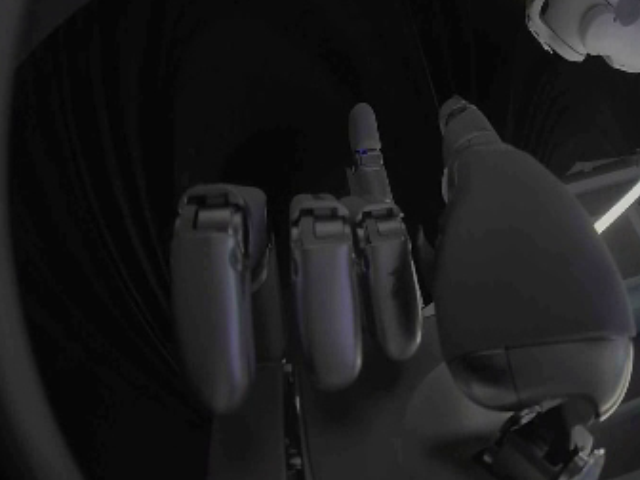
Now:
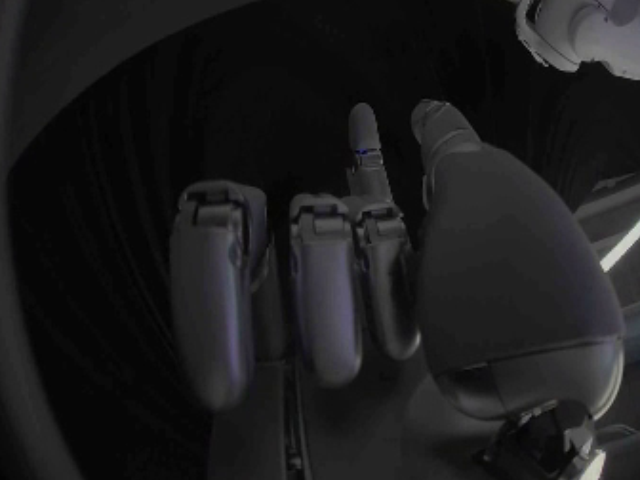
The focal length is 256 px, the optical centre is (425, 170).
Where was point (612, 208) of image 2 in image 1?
[587, 192]
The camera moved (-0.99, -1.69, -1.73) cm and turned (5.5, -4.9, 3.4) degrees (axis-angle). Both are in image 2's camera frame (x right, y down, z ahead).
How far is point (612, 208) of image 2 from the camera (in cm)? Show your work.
Same point in image 1: (587, 192)
Lens distortion: too large to triangulate
Depth ≈ 219.9 cm
